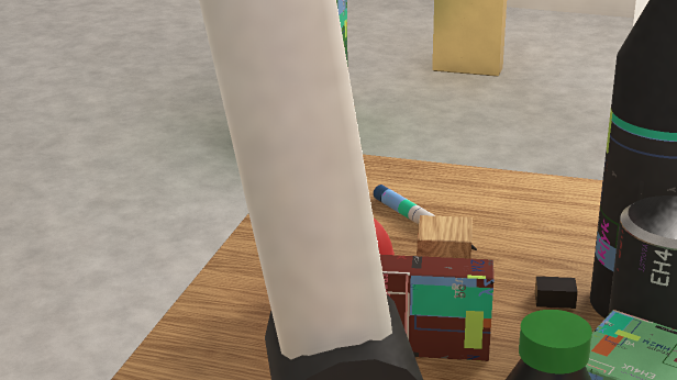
> Give me the range from the camera to the block at (555, 292). Answer in mm. A rough figure will do.
763 mm
> Tell me if pixel (273, 178) is farther away than pixel (597, 159).
No
> Out of pixel (522, 103) and pixel (253, 114), which is closer in?
Pixel (253, 114)
> I'd like the distance from the camera to pixel (110, 280). Answer in mm. A rough figure will do.
2082 mm
> need distance the block at (555, 292) to pixel (608, 373)
Answer in mm. A rough figure will do.
201 mm
> Distance of pixel (608, 373) from the lens? Answer in mm. A rough figure will do.
564 mm
